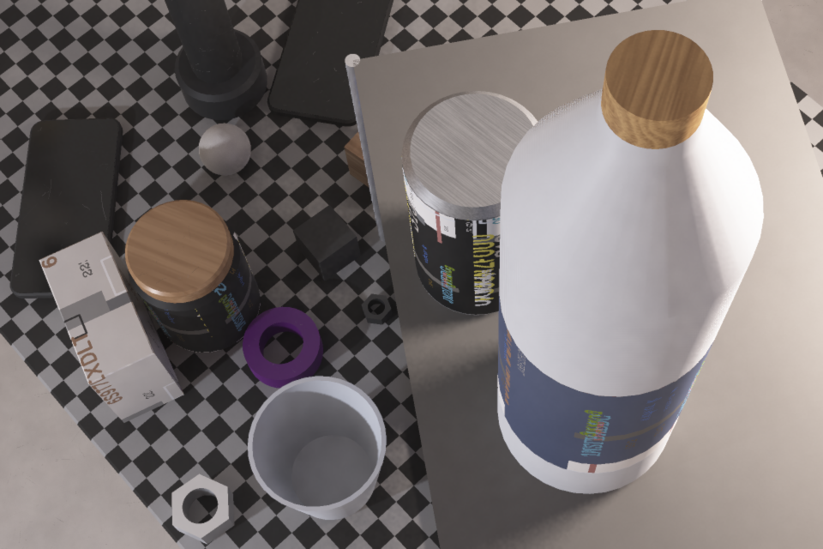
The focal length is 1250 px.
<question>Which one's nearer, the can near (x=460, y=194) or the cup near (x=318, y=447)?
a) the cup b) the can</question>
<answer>b</answer>
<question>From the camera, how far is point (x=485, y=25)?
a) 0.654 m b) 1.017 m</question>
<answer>b</answer>
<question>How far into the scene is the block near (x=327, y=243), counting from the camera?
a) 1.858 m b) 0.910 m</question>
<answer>b</answer>
